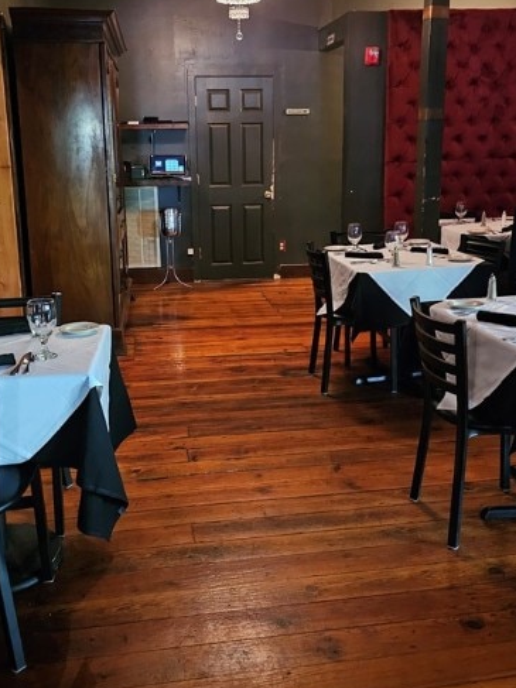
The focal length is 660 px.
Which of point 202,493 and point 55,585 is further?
point 202,493

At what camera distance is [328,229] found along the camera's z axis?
25.0 feet

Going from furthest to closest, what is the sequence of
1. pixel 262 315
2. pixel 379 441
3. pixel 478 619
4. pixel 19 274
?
pixel 262 315, pixel 19 274, pixel 379 441, pixel 478 619

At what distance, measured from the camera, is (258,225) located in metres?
7.45

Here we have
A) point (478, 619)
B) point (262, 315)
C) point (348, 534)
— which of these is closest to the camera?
point (478, 619)

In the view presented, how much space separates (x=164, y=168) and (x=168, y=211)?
46 centimetres

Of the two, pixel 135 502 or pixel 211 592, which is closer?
pixel 211 592

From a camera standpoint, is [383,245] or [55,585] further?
[383,245]

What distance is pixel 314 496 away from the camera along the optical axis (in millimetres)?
2966

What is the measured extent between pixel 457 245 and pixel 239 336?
198 cm

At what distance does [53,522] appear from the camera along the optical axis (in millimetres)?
2814

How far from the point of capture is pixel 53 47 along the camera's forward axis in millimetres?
4291

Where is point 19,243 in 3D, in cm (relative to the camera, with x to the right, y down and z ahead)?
(-164, -69, 445)

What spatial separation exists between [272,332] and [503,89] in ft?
10.2

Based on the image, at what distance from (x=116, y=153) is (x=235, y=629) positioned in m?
3.91

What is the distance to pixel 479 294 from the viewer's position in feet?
13.6

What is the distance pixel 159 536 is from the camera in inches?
106

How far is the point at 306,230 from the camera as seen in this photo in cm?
763

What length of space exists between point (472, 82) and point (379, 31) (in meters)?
0.99

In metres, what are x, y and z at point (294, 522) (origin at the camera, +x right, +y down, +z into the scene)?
(0.15, 0.72, 2.78)

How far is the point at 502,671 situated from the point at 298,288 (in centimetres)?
529

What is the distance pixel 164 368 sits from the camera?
4646mm

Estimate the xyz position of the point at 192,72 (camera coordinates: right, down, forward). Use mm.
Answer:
(-707, -2952, 6989)
